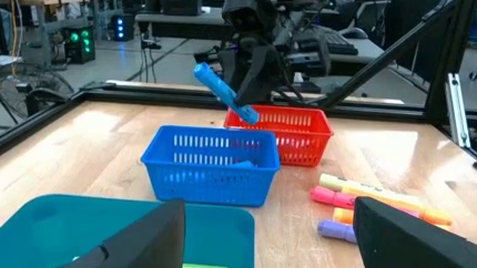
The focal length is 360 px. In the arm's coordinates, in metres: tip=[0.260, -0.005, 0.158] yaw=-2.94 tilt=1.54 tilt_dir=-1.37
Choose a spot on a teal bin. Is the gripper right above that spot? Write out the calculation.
Teal bin: pixel (61, 225)
Spot straight below the gripper: below the image
Error right in the image ≈ -0.155 m
Error up in the image ≈ 0.170 m
Image right, in the arm's axes = (cos(yaw), sin(yaw)) = (cos(-2.94), sin(-2.94)) = (-0.980, -0.200)
Image up, in the arm's axes = (-sin(yaw), cos(yaw)) = (0.200, -0.980)
Move = error right × image right + error up × image up = -0.155 × (-0.980, -0.200) + 0.170 × (0.200, -0.980) = (0.186, -0.136) m
New position = tip + move = (0.260, -0.005) + (0.186, -0.136) = (0.446, -0.141) m
Length of the move = √(0.186² + (-0.136)²) = 0.230 m
Lined up (within 0.02 m)? 0.230 ≥ 0.02, so no
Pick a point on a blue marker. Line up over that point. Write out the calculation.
Blue marker: pixel (206, 76)
Spot straight below the gripper: below the image
Error right in the image ≈ -0.040 m
Error up in the image ≈ 0.289 m
Image right, in the arm's axes = (cos(yaw), sin(yaw)) = (cos(-2.94), sin(-2.94)) = (-0.980, -0.200)
Image up, in the arm's axes = (-sin(yaw), cos(yaw)) = (0.200, -0.980)
Move = error right × image right + error up × image up = -0.040 × (-0.980, -0.200) + 0.289 × (0.200, -0.980) = (0.097, -0.275) m
New position = tip + move = (0.260, -0.005) + (0.097, -0.275) = (0.357, -0.280) m
Length of the move = √(0.097² + (-0.275)²) = 0.292 m
Lined up already (within 0.02 m)? 0.292 ≥ 0.02, so no
